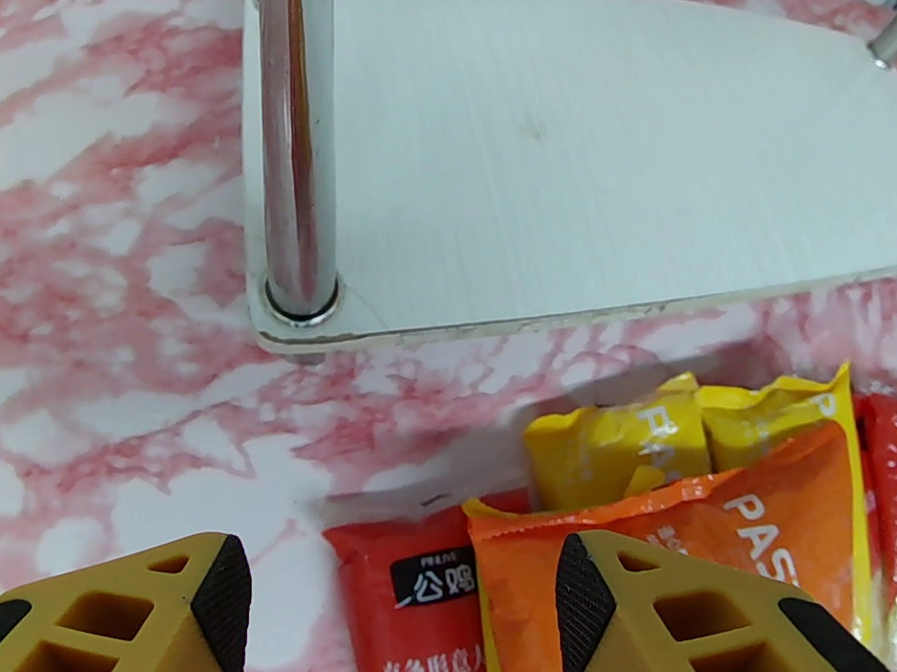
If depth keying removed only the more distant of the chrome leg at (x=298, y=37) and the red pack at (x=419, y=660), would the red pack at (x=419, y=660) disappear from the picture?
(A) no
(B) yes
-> B
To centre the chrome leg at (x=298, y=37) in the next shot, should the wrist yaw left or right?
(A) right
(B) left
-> B
